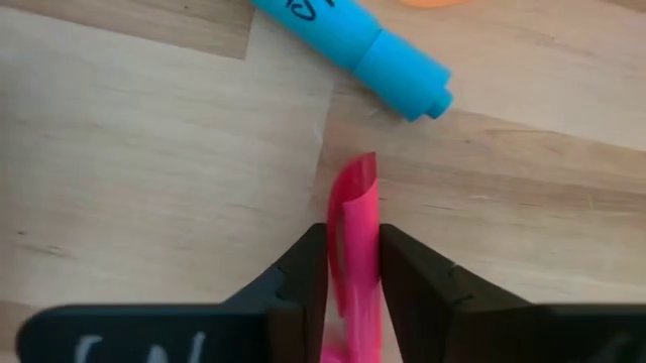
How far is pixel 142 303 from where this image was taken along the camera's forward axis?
4.22 inches

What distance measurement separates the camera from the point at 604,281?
11.2 centimetres

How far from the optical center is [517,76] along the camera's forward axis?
0.340 feet

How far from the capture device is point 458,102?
0.340ft

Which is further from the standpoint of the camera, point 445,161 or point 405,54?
point 445,161

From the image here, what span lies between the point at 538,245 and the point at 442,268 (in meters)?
0.06

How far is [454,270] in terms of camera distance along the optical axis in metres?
0.07

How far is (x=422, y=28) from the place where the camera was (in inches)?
3.98

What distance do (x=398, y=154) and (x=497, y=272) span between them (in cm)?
5.3

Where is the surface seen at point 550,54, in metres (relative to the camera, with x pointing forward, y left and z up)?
(0.103, -0.072, 0.041)

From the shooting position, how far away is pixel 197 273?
0.350 feet

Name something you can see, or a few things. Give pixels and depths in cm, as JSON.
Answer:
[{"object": "blue marker", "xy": [379, 50], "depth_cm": 8.5}]

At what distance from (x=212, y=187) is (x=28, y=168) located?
0.06 metres

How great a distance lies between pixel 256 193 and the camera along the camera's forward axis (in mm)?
105

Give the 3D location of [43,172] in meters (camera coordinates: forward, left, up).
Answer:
(0.102, 0.089, 0.004)

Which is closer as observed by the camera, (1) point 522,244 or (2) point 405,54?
(2) point 405,54
